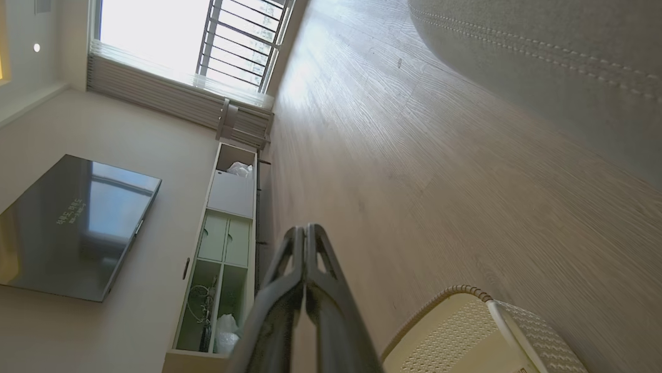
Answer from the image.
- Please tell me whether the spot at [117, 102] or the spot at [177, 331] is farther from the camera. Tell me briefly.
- The spot at [117, 102].
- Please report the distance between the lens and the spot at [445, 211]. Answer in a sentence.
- I'd say 0.71 metres.
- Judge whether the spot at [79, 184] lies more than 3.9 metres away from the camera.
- No.
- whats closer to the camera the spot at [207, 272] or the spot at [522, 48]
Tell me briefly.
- Closer: the spot at [522, 48]
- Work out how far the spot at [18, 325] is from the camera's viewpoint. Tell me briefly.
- Approximately 1.22 metres.
